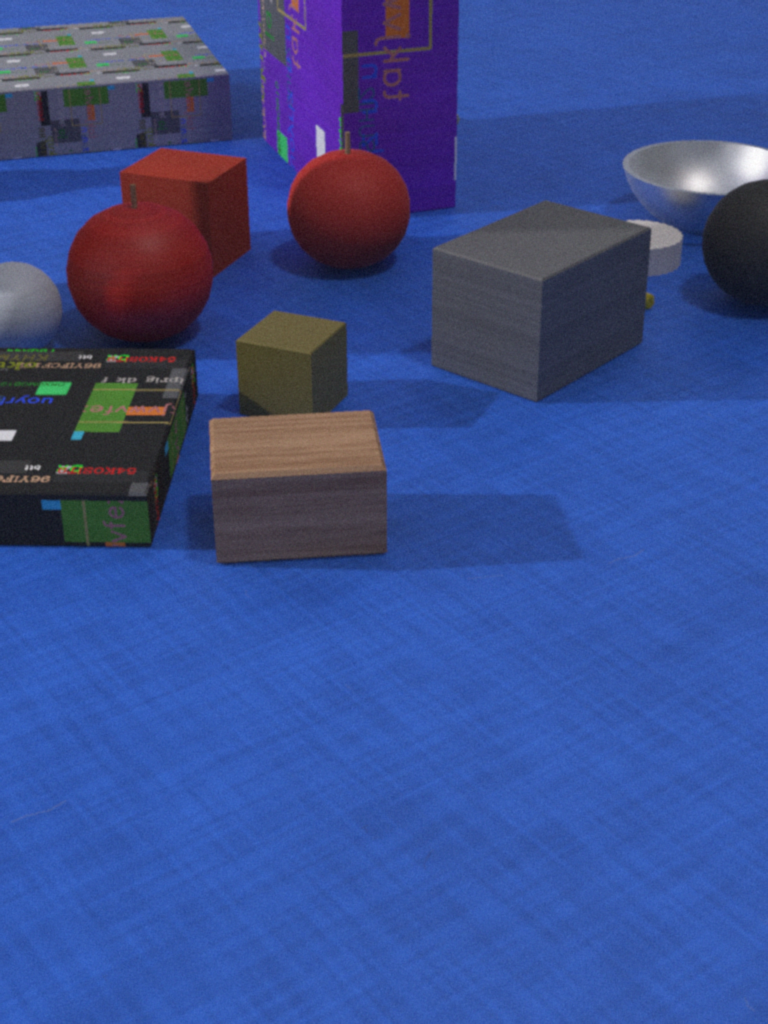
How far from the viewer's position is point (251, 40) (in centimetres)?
117.1

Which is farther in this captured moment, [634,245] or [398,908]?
[634,245]

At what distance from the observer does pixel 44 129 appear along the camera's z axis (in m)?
0.917

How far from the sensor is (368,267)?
769 mm

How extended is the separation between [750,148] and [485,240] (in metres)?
0.256

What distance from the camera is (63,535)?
53.9cm

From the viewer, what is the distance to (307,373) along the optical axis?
607 millimetres

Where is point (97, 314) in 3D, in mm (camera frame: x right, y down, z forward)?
(-122, -84, 667)

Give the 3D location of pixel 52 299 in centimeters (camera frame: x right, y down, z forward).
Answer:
(-14.0, -9.0, 66.6)

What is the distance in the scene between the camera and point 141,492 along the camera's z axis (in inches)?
20.90

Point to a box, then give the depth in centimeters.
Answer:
[539,298], 61.5 centimeters

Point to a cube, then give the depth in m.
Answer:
(292,365), 0.608 m

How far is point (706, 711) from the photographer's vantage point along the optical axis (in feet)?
1.508

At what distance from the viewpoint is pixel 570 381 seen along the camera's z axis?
65.2cm

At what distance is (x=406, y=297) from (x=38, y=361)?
0.190 meters

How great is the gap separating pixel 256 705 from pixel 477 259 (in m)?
0.241

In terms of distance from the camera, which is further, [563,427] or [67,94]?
[67,94]

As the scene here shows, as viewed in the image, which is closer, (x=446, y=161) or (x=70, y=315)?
(x=70, y=315)
